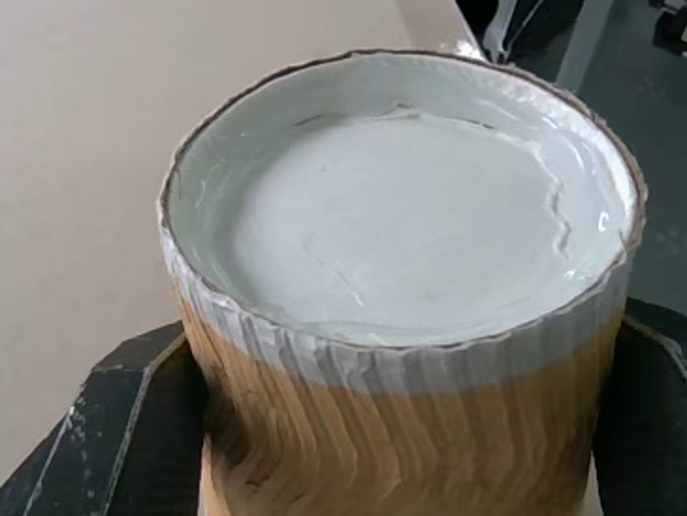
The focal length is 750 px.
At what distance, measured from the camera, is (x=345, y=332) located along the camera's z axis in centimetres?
7.4

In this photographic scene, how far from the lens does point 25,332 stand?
10.85 inches

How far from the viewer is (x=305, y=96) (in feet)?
0.35

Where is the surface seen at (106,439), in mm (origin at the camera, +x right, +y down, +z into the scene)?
(-22, 17, 67)

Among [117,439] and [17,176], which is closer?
[117,439]

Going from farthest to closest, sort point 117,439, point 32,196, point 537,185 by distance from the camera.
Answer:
point 32,196, point 537,185, point 117,439

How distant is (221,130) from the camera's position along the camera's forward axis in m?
0.10

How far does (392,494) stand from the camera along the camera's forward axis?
0.08 metres

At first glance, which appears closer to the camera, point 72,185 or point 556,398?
point 556,398

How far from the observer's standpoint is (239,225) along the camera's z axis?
9.2 cm

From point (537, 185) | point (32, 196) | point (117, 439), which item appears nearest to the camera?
point (117, 439)

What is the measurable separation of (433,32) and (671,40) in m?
0.25

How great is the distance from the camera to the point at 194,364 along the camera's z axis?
93 mm

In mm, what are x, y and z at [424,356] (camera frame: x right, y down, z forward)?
(8, 9, 70)

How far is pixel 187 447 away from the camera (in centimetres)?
8.6

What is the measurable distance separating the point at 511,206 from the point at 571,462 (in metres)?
0.03

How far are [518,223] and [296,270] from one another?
0.03 meters

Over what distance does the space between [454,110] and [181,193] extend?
0.04m

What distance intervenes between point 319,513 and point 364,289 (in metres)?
0.03

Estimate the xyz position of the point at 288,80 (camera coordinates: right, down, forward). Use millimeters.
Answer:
(-8, -25, 106)

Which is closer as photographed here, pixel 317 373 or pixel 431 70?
pixel 317 373

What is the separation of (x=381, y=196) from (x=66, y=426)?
0.155ft

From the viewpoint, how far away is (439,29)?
0.50 m
